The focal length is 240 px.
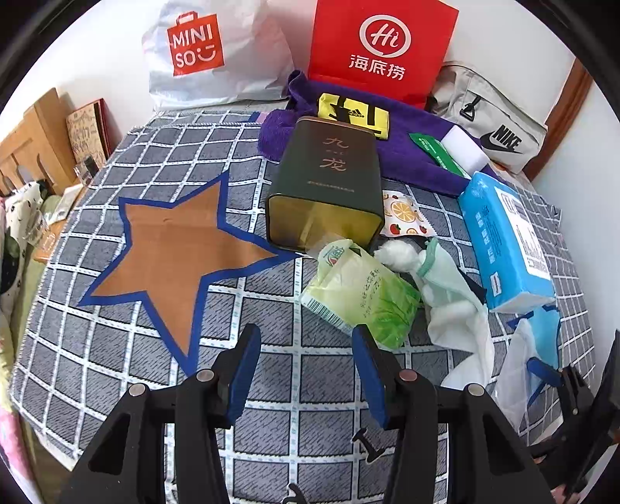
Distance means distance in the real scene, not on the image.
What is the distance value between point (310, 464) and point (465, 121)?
564mm

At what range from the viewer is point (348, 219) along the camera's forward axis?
6.07 inches

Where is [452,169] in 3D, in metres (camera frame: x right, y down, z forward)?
(0.215, -0.148, 0.282)

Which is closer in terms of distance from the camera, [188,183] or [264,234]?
[264,234]

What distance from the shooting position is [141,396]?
5.9 centimetres

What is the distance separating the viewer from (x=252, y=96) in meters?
0.297

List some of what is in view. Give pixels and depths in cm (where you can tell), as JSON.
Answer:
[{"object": "white Miniso bag", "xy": [202, 50]}, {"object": "yellow pouch", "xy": [352, 113], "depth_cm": 29.4}, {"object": "cotton ball", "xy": [395, 252], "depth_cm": 18.6}, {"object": "green tissue pack", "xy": [360, 299], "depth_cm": 15.4}, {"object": "dark green tin", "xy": [329, 186], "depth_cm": 15.0}, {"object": "white cloth", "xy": [453, 295], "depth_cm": 14.2}]

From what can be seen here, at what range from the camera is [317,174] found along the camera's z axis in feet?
0.505

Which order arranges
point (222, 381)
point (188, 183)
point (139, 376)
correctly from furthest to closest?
1. point (188, 183)
2. point (139, 376)
3. point (222, 381)

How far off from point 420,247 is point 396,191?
78mm

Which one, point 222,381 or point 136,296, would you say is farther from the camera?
point 136,296

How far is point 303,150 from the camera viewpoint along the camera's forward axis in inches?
6.58

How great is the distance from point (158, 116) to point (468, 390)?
0.484 meters

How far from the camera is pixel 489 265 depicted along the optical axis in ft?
0.646

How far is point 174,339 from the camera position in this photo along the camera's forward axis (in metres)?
0.148

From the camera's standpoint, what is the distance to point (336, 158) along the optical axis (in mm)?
165

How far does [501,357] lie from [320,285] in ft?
0.669

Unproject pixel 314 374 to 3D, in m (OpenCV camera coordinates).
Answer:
(0.006, 0.070, 0.150)
